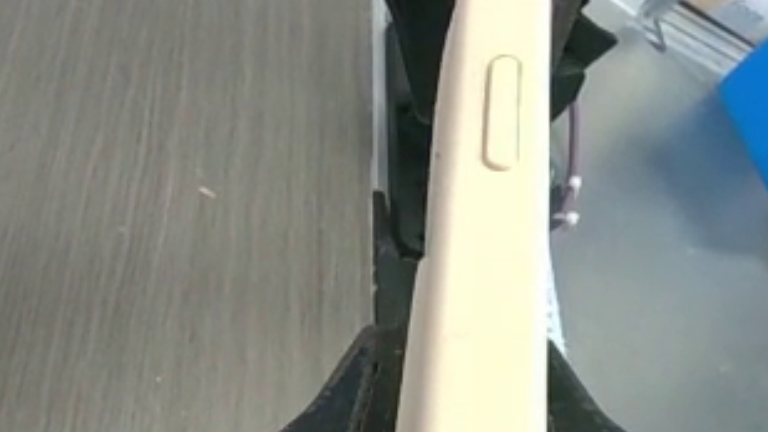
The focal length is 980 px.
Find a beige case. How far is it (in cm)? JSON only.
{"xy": [475, 418], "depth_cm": 8.5}
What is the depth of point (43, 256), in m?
0.416
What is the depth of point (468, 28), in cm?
11.9
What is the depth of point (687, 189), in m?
0.773
